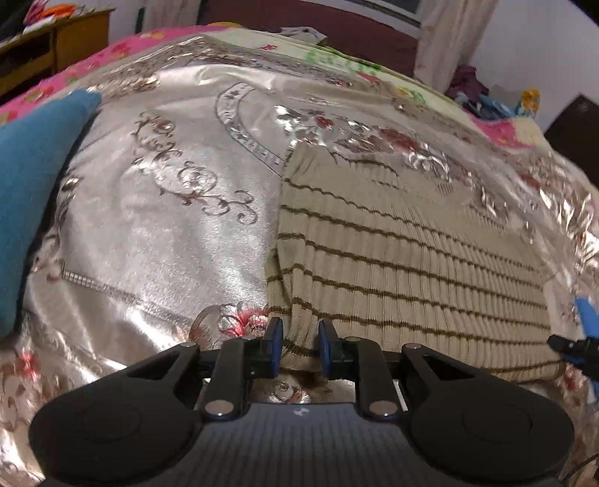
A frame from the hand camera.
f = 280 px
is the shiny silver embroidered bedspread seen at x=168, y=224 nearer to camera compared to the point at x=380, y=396 no
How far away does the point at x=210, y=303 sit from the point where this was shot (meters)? 0.176 meters
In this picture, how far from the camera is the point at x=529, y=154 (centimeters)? 71.5 centimeters
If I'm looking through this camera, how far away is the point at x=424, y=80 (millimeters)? 1548 millimeters
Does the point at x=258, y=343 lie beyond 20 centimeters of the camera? no
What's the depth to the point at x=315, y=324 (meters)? 0.173 meters
